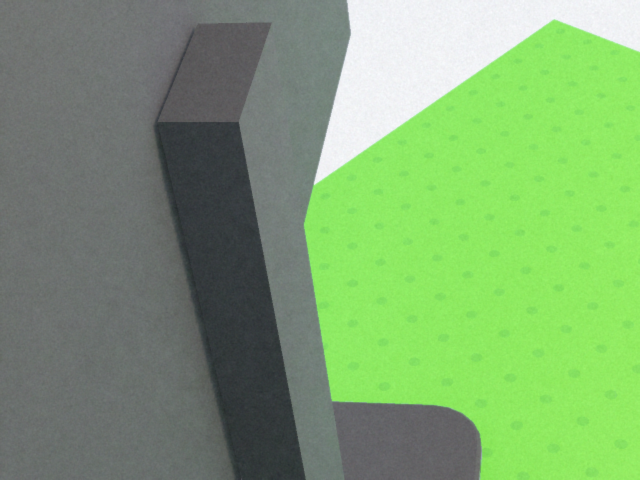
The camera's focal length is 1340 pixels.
Input: Compare the depth of the surface at (73, 284) and the surface at (148, 222); which is closer to the camera?
Output: The surface at (73, 284) is closest.
Input: In this picture, how far from the camera is the surface at (375, 427)?
Output: Around 657 millimetres.
Input: From where this photo was taken, how far away is the surface at (264, 455)?
Output: It's about 496 millimetres away.
Input: hey which is further back, the surface at (533, 27) or the surface at (455, 463)
Output: The surface at (533, 27) lies farther out.
